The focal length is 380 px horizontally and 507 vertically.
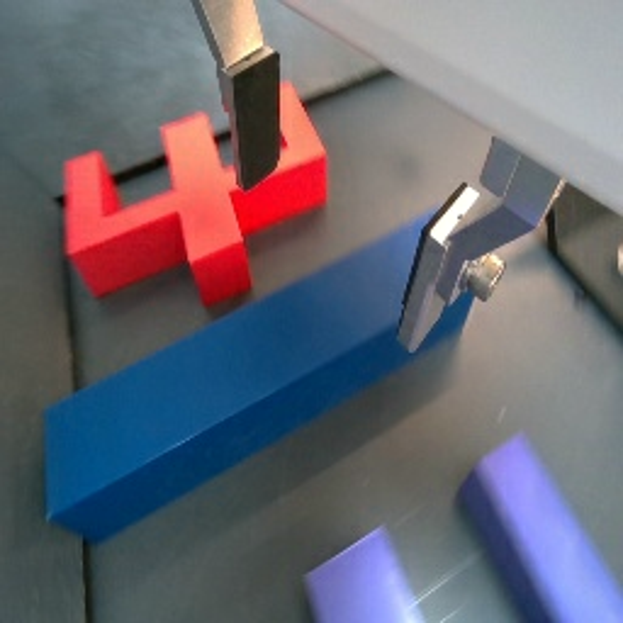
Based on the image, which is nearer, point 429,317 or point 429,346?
point 429,317

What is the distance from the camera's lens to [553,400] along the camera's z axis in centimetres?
19.0

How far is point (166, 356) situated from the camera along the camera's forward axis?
0.169 meters

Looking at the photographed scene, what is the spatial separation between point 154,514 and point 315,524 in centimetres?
7.4

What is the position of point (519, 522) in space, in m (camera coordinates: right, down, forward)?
(0.079, 0.057, 0.138)

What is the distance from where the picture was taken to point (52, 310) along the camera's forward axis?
21.4 cm

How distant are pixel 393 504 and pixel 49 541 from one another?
0.145 metres

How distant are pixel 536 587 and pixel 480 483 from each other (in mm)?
30

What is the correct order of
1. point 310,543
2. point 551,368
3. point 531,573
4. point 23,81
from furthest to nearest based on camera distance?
1. point 23,81
2. point 551,368
3. point 310,543
4. point 531,573

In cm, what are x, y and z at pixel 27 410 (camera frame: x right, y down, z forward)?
(-12.9, 3.4, 17.6)

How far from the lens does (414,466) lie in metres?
0.179

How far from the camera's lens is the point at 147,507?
170 mm

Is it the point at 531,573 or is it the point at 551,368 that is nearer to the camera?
the point at 531,573

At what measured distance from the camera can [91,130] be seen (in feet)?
0.876

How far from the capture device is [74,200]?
230mm

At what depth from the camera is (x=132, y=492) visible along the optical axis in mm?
157

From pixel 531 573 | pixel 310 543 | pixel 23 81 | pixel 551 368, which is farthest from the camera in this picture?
pixel 23 81

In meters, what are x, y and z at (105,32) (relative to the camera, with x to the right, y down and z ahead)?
(-0.139, -0.148, 0.264)

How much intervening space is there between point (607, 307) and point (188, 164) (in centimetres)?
24.9

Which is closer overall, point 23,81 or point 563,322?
point 563,322

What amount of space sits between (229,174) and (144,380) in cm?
11.2

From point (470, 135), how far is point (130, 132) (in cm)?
25.2

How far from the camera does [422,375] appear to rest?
19.9 cm
